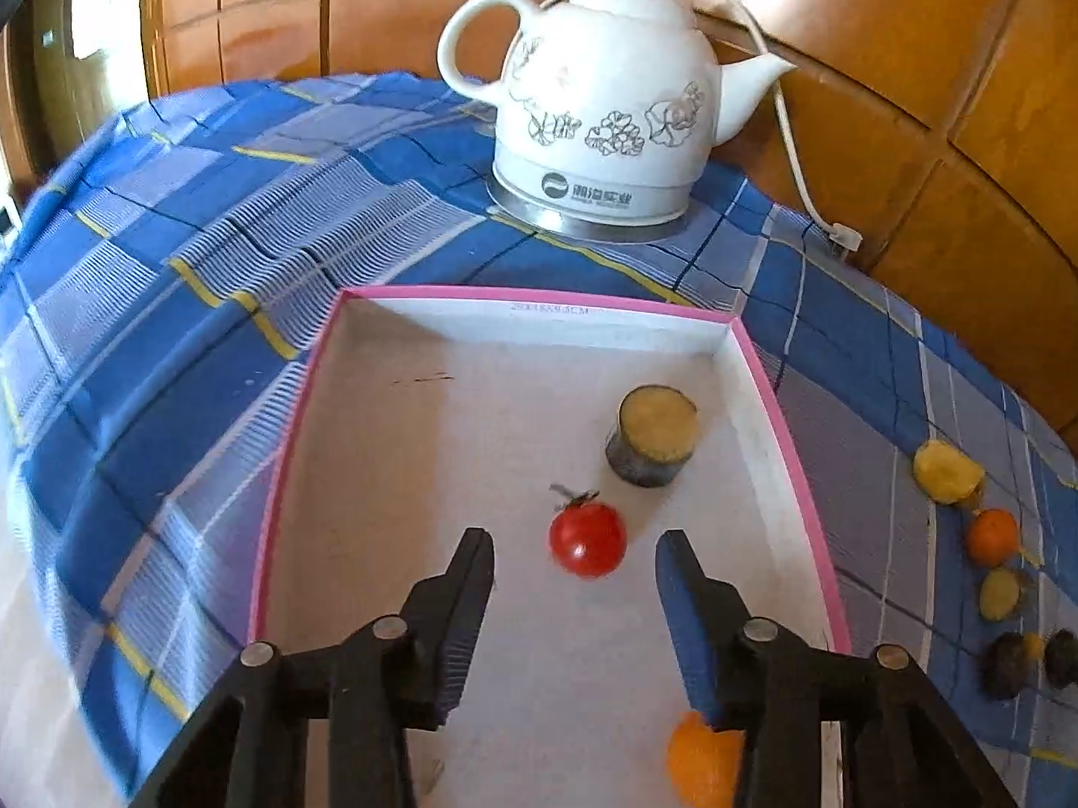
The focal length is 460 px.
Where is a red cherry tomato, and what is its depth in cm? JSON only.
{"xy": [587, 539], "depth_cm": 14.4}
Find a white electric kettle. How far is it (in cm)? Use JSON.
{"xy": [607, 115], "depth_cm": 21.4}
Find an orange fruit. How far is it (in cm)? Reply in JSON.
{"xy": [701, 768], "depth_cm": 9.8}
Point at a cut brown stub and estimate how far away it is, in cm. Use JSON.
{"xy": [653, 436], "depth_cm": 16.8}
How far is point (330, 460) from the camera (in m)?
0.158
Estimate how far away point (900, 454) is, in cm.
23.2
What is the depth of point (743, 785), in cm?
4.4
